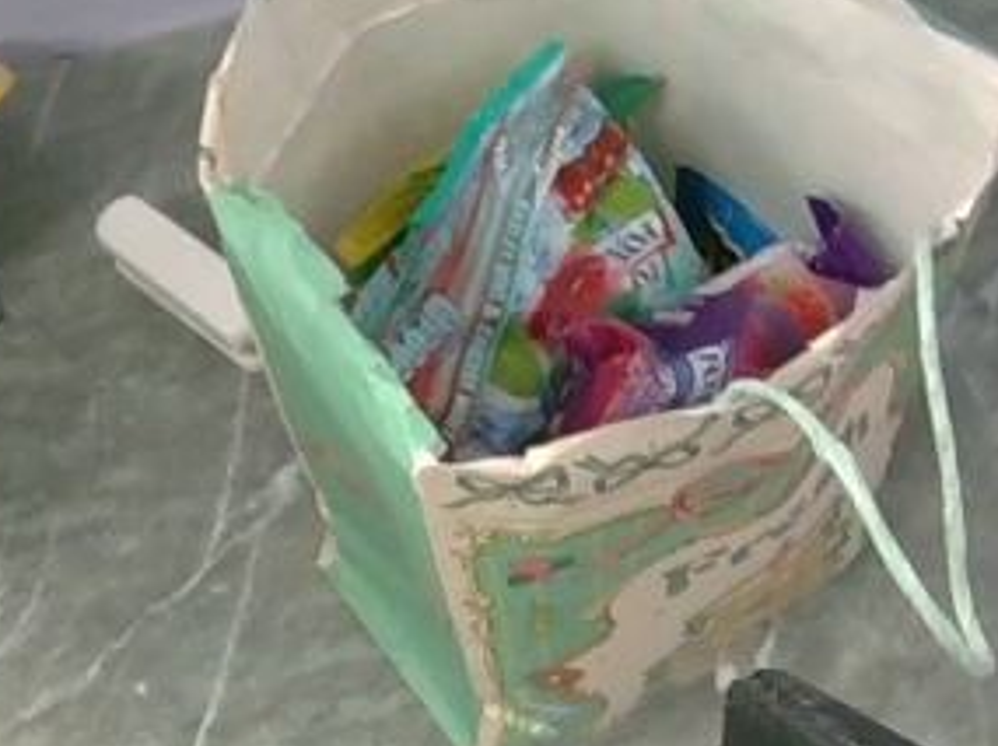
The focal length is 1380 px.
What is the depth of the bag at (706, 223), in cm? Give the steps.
True span ≈ 18.5 cm
Edge pixels: (223, 231), (972, 220)
Span in pixels = √((972 − 223)² + (231 − 220)²) = 749 px
Depth = focal length × true span ÷ span in pixels = 1380 × 18.5 ÷ 749 = 34.1 cm
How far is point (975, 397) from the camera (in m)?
0.554
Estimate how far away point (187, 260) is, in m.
0.621
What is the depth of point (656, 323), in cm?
43.0
